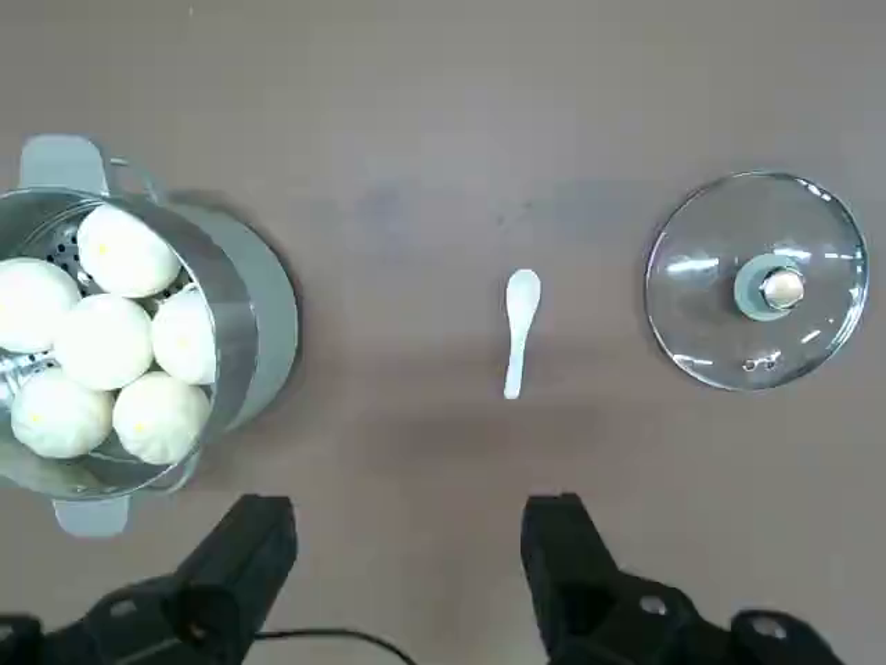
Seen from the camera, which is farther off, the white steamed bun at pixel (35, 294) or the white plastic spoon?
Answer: Probably the white plastic spoon.
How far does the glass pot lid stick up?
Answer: It stands 6.2cm high.
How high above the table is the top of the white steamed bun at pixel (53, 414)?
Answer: Its top is 18.2cm up.
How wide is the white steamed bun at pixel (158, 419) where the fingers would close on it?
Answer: I'd say 7.1cm.
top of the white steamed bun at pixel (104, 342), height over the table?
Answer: Its top is 17.9cm up.
